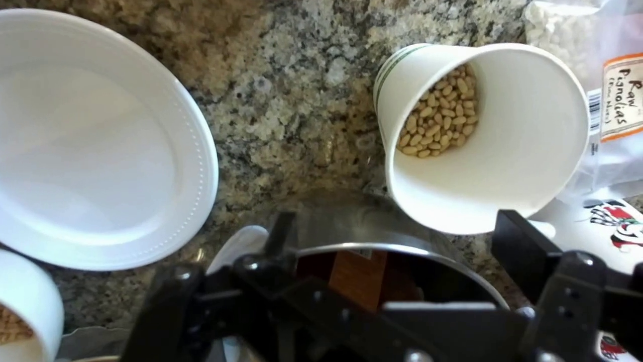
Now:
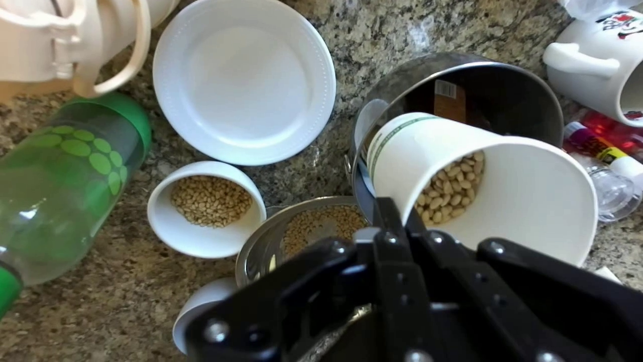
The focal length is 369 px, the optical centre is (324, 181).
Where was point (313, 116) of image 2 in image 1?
[176, 223]
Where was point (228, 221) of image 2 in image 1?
[10, 338]
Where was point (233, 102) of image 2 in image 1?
[52, 172]
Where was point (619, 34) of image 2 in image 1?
[612, 237]
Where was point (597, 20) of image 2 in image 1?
[584, 205]
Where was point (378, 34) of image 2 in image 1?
[293, 138]
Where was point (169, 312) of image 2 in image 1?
out of view
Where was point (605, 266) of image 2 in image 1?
out of view
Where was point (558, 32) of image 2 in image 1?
hidden
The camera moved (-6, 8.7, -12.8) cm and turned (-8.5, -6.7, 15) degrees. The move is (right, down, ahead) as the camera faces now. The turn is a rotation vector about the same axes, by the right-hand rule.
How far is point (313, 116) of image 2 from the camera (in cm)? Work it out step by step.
Same point in image 1: (176, 223)
Lens distortion: small
Without the rotation = (176, 223) rotated by (8.5, 6.7, -15) degrees = (233, 198)
Disparity in y = 198 − 116 = 82 px
Pixels from centre = 198 − 181 = 17 px
Depth = (focal length × move down − pixels from centre × move ahead) / disparity = (369 × 8.7 − 17 × (-12.8)) / 82 = (3210.3 − (-217.6)) / 82 = 3427.9 / 82 = 41.8 cm
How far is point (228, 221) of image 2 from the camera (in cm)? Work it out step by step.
Same point in image 1: (10, 338)
Lens distortion: small
Without the rotation = (10, 338) rotated by (8.5, 6.7, -15) degrees = (129, 327)
Disparity in y = 327 − 221 = 106 px
Pixels from centre = 327 − 181 = 146 px
Depth = (focal length × move down − pixels from centre × move ahead) / disparity = (369 × 8.7 − 146 × (-12.8)) / 106 = (3210.3 − (-1868.8)) / 106 = 5079.1 / 106 = 47.9 cm
